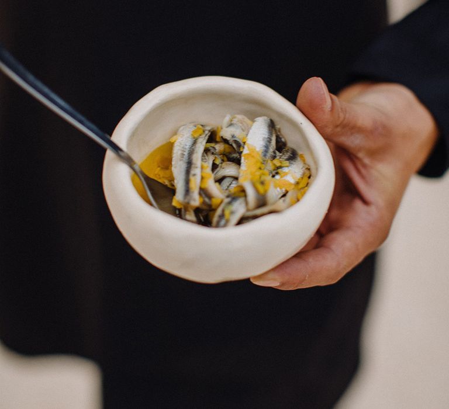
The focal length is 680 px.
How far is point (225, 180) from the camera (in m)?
0.373
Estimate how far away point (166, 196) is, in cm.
37.8
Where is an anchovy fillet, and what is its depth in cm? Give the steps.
Position in the image: (189, 162)
Edges: (185, 205), (192, 122)
Size in the image = sqrt((192 - 185)^2 + (205 - 122)^2) = 83 px
Actual size: about 4.4 cm
Depth = focal length * actual size / size in the image = 680 * 4.4 / 83 = 36.0 cm
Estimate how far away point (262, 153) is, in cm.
37.0
